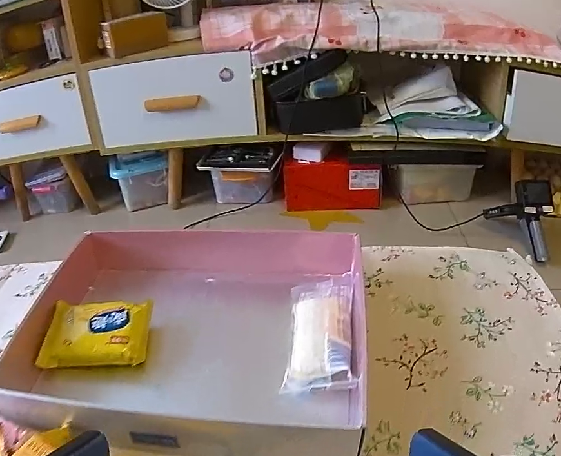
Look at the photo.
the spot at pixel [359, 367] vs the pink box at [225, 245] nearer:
The spot at pixel [359, 367].
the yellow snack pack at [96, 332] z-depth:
0.336 meters.
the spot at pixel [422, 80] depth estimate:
1.037 meters.
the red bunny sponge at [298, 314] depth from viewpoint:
Red bunny sponge not found.
